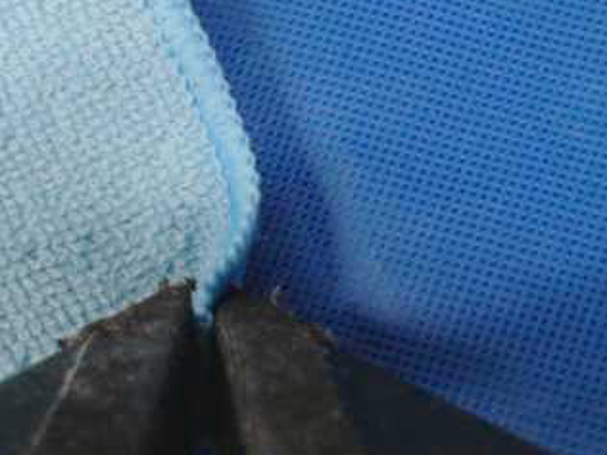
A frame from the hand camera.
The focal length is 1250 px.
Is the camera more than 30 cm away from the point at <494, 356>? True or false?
False
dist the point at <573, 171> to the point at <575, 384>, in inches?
1.0 in or so.
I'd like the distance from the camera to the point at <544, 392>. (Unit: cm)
Maybe 14.9 cm.
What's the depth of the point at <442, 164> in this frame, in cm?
15.3 cm.
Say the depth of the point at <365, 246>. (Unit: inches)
It's 5.9 in away.
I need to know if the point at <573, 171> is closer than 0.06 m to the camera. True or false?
False
